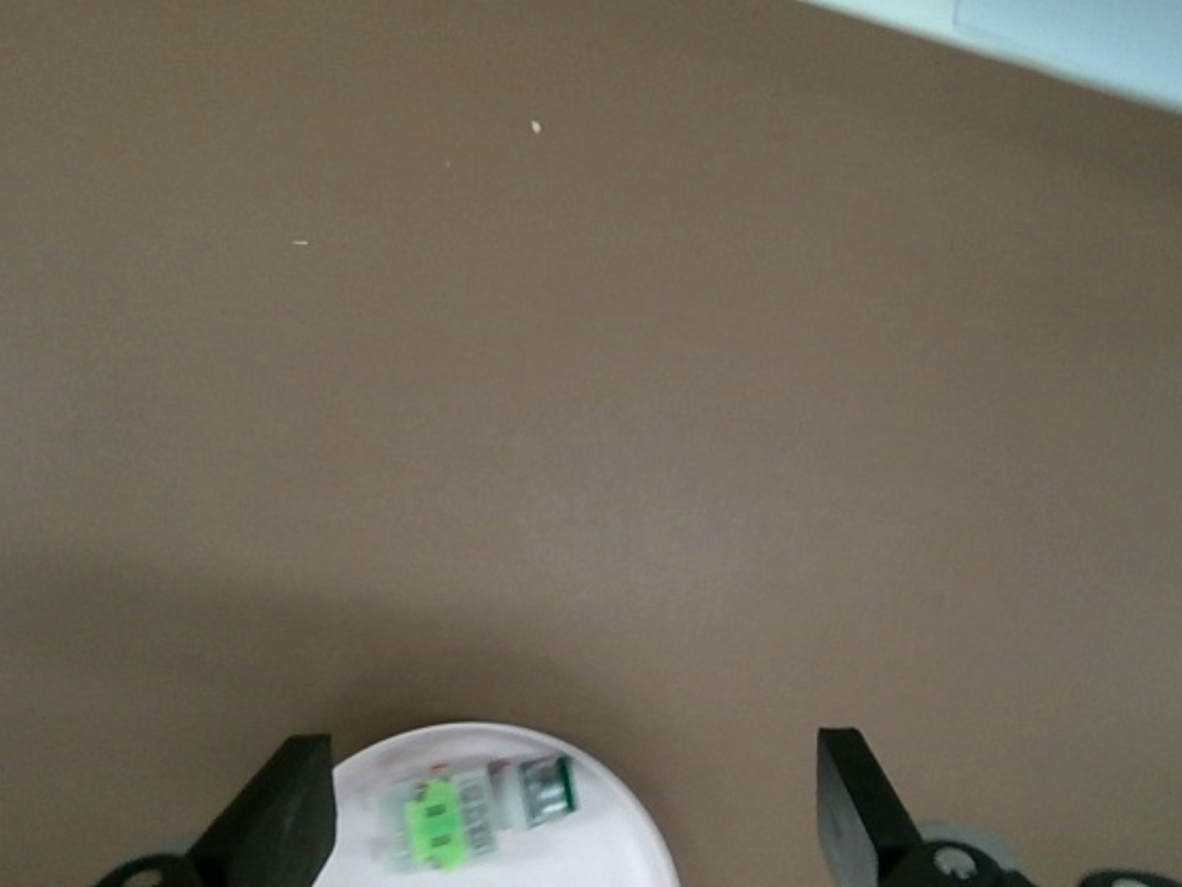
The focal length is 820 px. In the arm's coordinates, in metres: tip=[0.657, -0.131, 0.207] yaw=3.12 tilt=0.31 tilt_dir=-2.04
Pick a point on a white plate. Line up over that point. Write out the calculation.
White plate: pixel (584, 883)
Going straight down, the gripper lands at: (538, 655)
Offset right in the picture ≈ 0.020 m
Offset up in the picture ≈ -0.098 m
Picture right, in the arm's axes = (cos(yaw), sin(yaw)) = (cos(3.12), sin(3.12)) = (-1.000, 0.022)
Picture up, in the arm's axes = (-sin(yaw), cos(yaw)) = (-0.022, -1.000)
Move = offset right × picture right + offset up × picture up = 0.020 × (-1.000, 0.022) + (-0.098) × (-0.022, -1.000) = (-0.018, 0.098) m
Target = tip + move = (0.657, -0.131) + (-0.018, 0.098) = (0.639, -0.033) m
Distance to move = √((-0.018)² + 0.098²) = 0.100 m
Lined up before moving (within 0.02 m)? 0.100 ≥ 0.02, so no
